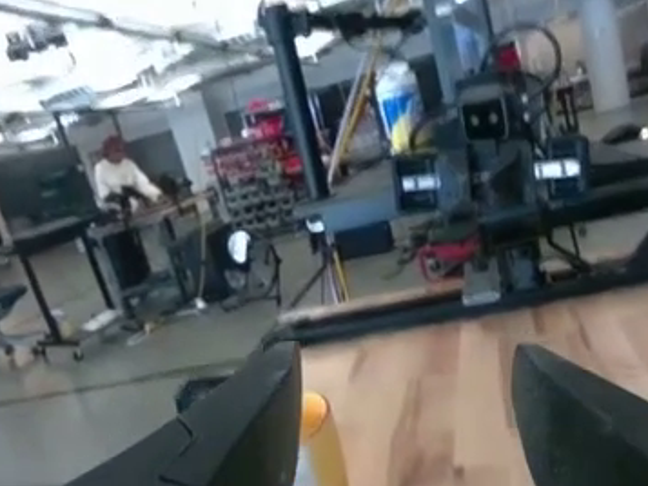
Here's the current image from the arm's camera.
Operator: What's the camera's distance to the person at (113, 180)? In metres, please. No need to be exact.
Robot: About 4.1 metres.
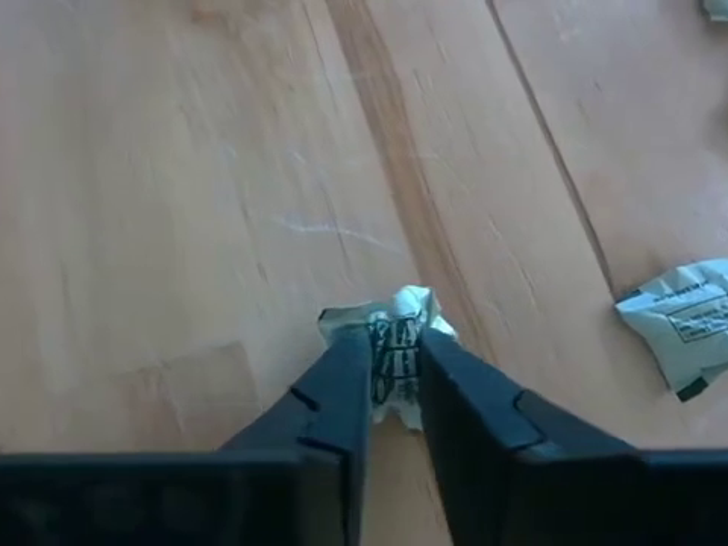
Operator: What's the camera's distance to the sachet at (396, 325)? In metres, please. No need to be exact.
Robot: About 0.1 metres.
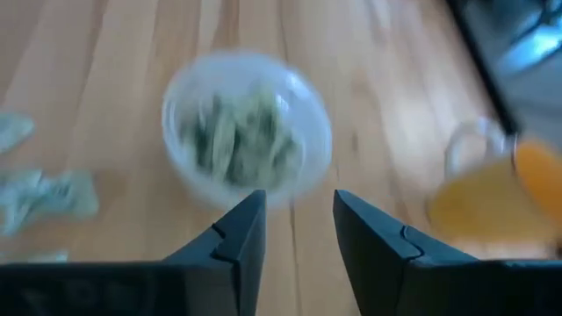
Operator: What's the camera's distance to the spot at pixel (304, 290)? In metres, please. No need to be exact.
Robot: About 0.2 metres.
